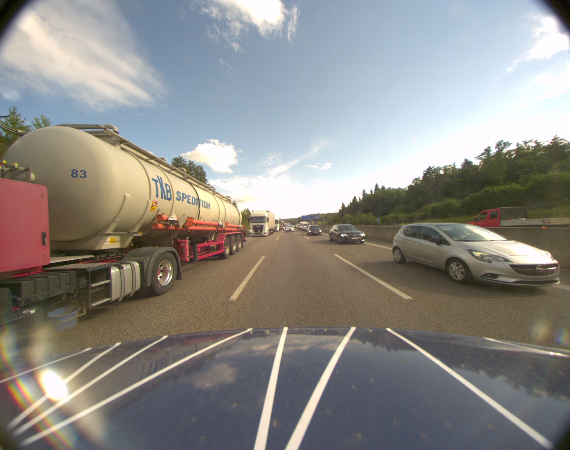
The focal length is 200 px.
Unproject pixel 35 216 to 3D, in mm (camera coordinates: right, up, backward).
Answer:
(-3270, 132, -2610)

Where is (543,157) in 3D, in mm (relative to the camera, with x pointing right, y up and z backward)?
(67591, 18360, -52640)

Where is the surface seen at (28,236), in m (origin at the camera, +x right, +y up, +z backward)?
(-3.26, -0.11, -2.53)

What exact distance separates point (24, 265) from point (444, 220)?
49145 millimetres

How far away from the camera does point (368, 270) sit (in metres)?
6.97

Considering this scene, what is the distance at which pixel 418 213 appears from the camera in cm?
6031

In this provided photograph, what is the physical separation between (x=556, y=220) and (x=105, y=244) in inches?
915

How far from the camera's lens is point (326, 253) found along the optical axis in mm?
11276

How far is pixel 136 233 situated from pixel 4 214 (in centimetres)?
219

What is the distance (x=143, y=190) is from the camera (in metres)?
4.41

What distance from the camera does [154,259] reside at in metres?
4.38

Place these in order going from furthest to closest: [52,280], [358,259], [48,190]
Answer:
[358,259] → [48,190] → [52,280]

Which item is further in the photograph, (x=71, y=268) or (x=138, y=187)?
(x=138, y=187)

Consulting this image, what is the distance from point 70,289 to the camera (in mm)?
2857

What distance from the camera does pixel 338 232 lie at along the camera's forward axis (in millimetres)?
15389

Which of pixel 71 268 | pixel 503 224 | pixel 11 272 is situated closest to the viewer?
pixel 11 272

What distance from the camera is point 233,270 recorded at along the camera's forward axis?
300 inches

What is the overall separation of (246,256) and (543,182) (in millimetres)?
45617

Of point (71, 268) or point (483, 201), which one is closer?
point (71, 268)

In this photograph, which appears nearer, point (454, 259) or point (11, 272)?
point (11, 272)

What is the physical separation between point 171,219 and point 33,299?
112 inches

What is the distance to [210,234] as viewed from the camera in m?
8.70

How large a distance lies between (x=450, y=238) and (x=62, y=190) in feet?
30.6
